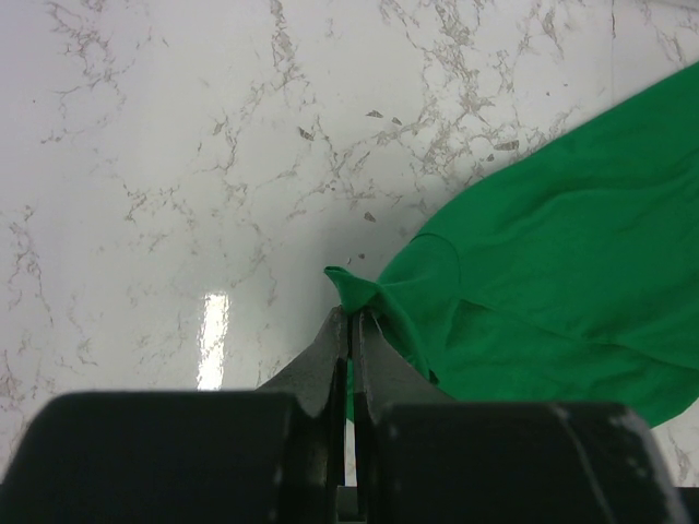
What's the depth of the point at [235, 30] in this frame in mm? About 357 mm.
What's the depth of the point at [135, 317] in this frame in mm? About 319 mm.
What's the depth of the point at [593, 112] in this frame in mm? About 412 mm.
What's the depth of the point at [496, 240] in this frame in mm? About 363 mm.
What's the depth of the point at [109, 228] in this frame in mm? About 323 mm.
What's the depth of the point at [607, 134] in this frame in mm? About 404 mm.
